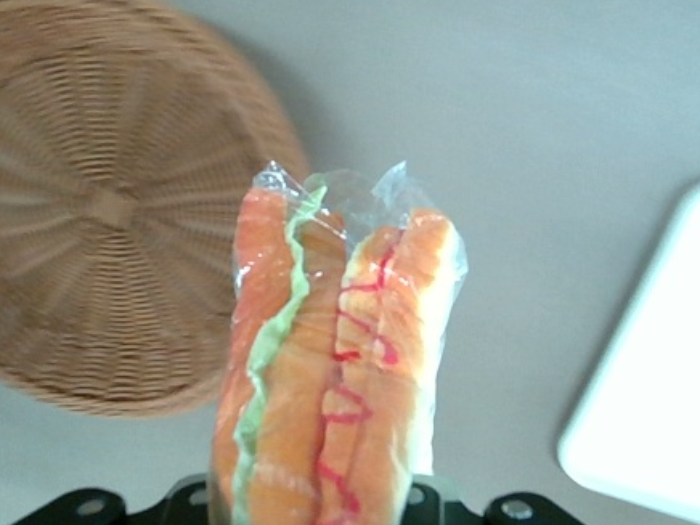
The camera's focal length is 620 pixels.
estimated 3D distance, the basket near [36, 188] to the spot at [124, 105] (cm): 9.3
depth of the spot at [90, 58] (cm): 41.4
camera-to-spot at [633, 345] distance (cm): 46.0
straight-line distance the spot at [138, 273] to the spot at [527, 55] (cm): 31.5
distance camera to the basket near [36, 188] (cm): 45.0
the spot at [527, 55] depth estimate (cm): 39.9
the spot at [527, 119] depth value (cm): 41.3
